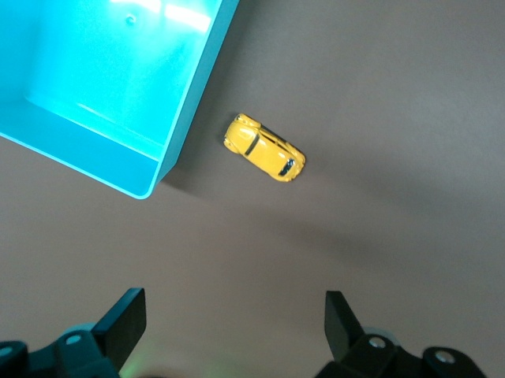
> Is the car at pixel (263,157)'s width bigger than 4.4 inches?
No.
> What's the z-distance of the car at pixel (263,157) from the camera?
14.6 inches.
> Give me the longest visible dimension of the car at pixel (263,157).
4.1 inches.
